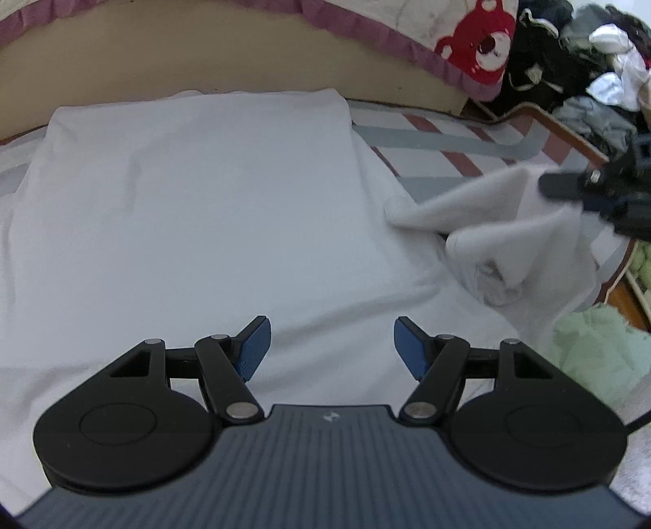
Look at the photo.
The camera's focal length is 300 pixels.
Operator: What's the z-distance of point (x=259, y=17) from the camera?
Robot: 0.330m
Operator: does point (x=153, y=53) sit further than 0.1m away from the lens
Robot: yep
Operator: What is the distance between the camera and point (x=356, y=137)?
Robot: 0.413m
Operator: Depth check: is point (x=324, y=170) in front of point (x=425, y=72) from the camera's point of view?
Robot: yep
Operator: Give the depth of point (x=330, y=154) relative to the camera.
Robot: 0.364m
Operator: Guess how far point (x=203, y=218) is from the lens.
Robot: 0.263m
